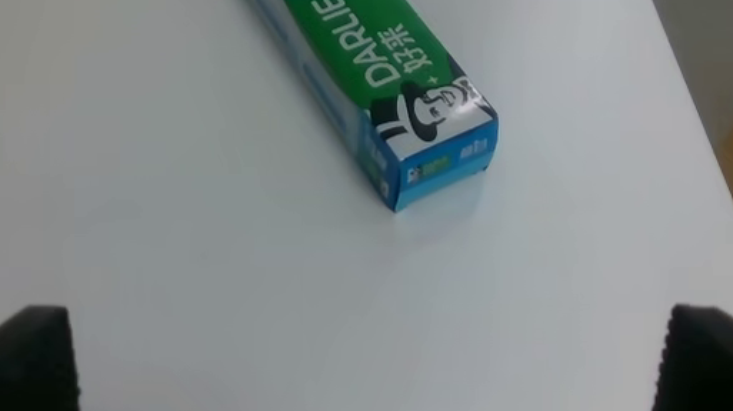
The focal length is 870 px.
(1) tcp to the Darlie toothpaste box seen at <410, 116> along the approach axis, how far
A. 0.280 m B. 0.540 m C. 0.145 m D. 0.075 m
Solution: A.
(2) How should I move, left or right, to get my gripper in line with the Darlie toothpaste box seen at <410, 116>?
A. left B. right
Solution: B.
